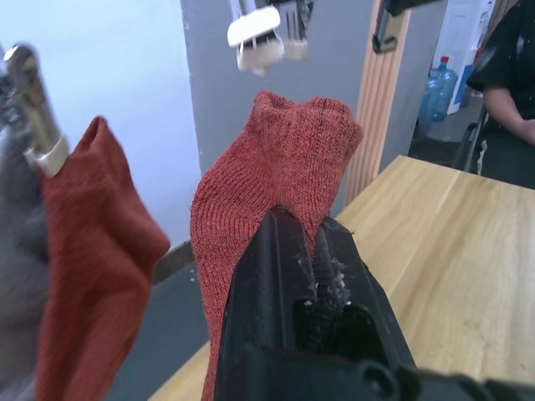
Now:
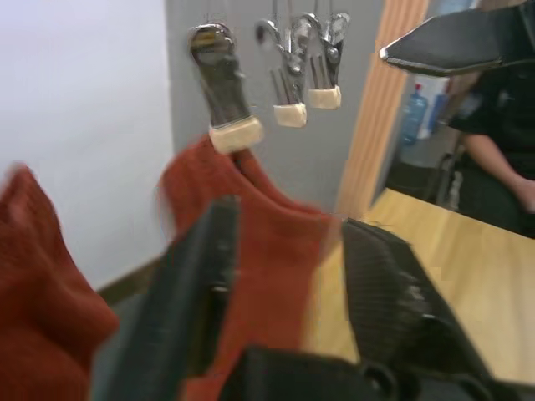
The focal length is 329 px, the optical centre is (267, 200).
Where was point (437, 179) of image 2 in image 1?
[463, 151]
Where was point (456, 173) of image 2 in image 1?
[483, 143]
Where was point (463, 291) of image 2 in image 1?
[467, 240]
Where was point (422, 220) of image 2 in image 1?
[432, 181]
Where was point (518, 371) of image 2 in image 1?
[511, 303]
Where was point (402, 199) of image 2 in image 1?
[413, 162]
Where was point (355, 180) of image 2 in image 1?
[366, 147]
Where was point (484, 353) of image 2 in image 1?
[481, 291]
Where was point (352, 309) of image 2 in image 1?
on the gripper
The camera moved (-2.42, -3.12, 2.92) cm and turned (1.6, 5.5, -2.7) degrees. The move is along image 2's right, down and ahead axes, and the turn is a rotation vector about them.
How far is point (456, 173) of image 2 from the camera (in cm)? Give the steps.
Same point in image 1: (483, 143)
Lens distortion: small
With the camera's turn undone = (483, 143) rotated by (-1.6, -5.5, 2.7) degrees = (442, 164)
Parallax in x = 442 - 456 = -14 px
Pixels from centre = 442 - 267 = 175 px
Depth = (focal length * move right - pixels from centre * move ahead) / parallax = (329 * (-2.42) - 175 * 2.92) / (-14) = (-796.18 - 511) / (-14) = -1307.18 / (-14) = 93.4 cm
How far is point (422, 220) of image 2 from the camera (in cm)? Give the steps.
Same point in image 1: (432, 181)
Lens distortion: small
With the camera's turn undone = (432, 181) rotated by (-1.6, -5.5, 2.7) degrees = (395, 198)
Parallax in x = 395 - 422 = -27 px
Pixels from centre = 395 - 267 = 128 px
Depth = (focal length * move right - pixels from centre * move ahead) / parallax = (329 * (-2.42) - 128 * 2.92) / (-27) = (-796.18 - 373.76) / (-27) = -1169.94 / (-27) = 43.3 cm
